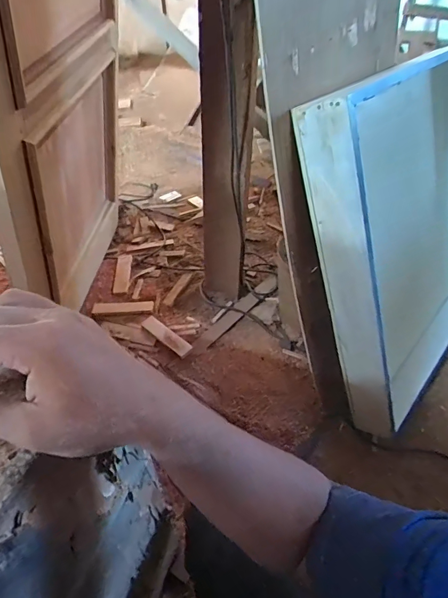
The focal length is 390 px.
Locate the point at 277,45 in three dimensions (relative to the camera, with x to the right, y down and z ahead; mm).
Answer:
(82, -388, 607)

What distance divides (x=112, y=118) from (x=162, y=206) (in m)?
0.59

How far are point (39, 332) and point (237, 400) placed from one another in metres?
0.89

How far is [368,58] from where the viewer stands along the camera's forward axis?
0.84 metres

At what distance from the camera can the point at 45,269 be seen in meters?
0.96

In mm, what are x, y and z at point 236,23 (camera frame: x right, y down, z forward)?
(25, -546, 791)

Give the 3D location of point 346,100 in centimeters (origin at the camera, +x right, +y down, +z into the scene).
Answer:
(19.2, -30.9, 60.8)

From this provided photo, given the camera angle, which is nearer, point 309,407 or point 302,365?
point 309,407

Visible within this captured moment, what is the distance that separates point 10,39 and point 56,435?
2.183 ft

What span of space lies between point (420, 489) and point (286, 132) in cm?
87.3

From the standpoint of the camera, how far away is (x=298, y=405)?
1.05m

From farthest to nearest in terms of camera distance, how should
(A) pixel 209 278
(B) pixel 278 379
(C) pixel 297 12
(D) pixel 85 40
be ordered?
(A) pixel 209 278
(B) pixel 278 379
(D) pixel 85 40
(C) pixel 297 12

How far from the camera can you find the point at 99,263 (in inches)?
59.16

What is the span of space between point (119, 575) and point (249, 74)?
92.6cm

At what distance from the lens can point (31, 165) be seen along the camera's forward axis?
78.4 cm

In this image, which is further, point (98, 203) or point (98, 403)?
point (98, 203)

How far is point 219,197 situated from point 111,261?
660mm

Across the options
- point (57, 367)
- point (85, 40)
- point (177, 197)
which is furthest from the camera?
point (177, 197)

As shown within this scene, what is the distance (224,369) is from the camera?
1179mm

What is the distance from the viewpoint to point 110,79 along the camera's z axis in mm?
1206

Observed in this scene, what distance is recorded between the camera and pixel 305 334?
3.042 feet

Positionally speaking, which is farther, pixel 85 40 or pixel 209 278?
pixel 209 278

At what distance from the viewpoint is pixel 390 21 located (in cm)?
85.4
